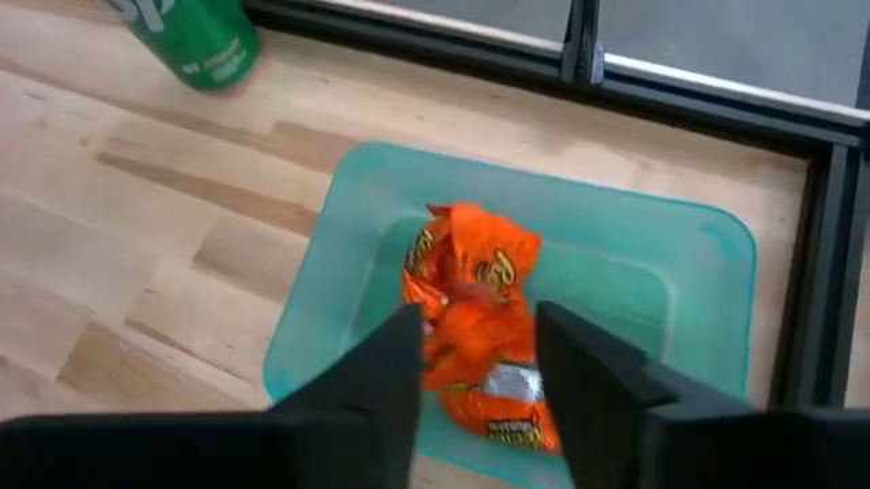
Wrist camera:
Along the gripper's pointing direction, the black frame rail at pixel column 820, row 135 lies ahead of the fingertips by 15 cm.
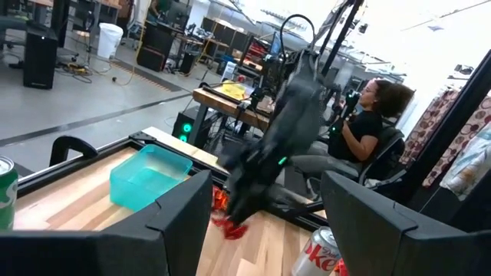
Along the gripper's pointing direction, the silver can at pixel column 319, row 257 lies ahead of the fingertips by 27 cm.
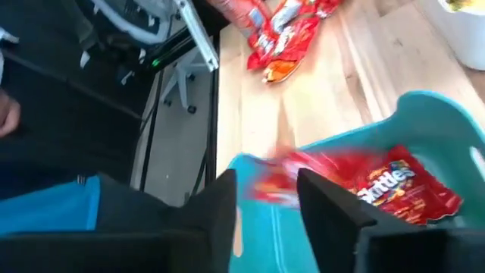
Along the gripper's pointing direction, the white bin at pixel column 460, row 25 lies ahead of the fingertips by 12 cm.
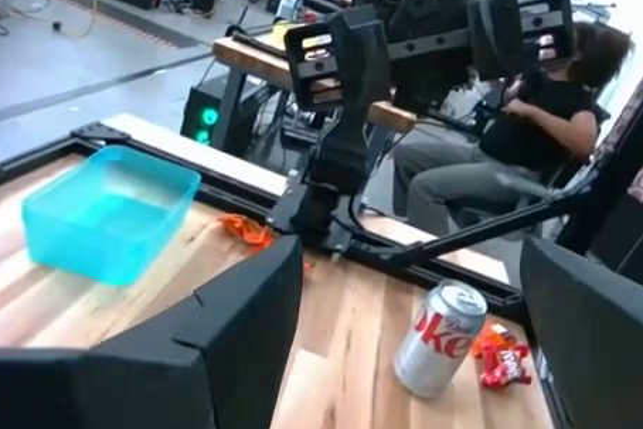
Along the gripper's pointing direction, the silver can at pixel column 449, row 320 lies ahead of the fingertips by 29 cm.
